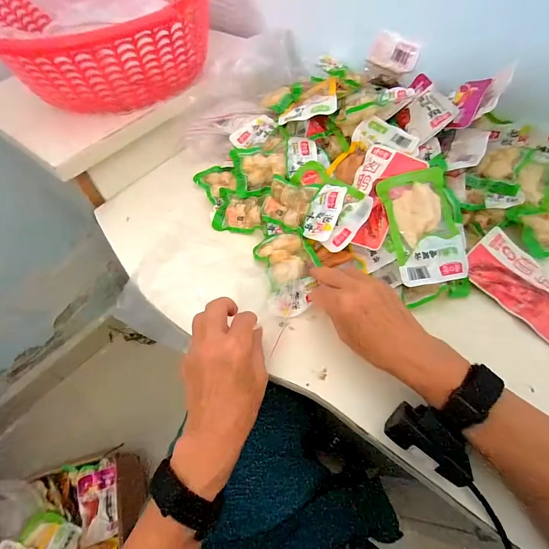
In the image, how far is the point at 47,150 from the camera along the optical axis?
1.852 feet

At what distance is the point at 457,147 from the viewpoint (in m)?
0.420

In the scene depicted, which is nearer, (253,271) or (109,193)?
(253,271)

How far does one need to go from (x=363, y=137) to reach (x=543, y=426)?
371mm

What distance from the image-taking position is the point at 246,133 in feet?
1.641

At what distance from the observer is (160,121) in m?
0.504

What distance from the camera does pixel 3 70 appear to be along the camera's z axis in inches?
19.95

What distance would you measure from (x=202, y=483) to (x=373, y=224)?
321mm

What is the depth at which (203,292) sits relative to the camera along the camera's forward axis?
0.363 meters

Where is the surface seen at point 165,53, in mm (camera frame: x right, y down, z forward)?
(-147, -297, 428)

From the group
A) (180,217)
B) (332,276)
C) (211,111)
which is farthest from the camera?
(211,111)

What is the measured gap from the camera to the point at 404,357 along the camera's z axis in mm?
287

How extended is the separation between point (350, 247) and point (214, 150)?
0.301 meters

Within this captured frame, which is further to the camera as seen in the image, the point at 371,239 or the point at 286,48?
the point at 286,48

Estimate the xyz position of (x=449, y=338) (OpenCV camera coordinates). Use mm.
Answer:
(213, 78, 388)

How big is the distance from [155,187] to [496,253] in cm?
50.3

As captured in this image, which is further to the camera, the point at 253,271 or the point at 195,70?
the point at 195,70

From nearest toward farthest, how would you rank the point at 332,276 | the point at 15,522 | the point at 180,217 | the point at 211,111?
the point at 332,276, the point at 180,217, the point at 211,111, the point at 15,522

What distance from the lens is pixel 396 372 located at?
0.291 metres

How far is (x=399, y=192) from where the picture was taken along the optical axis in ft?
1.281

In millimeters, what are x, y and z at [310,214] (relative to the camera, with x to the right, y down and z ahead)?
(48, -80, 421)

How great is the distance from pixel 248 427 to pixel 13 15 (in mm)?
512

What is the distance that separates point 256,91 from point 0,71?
40.6 centimetres
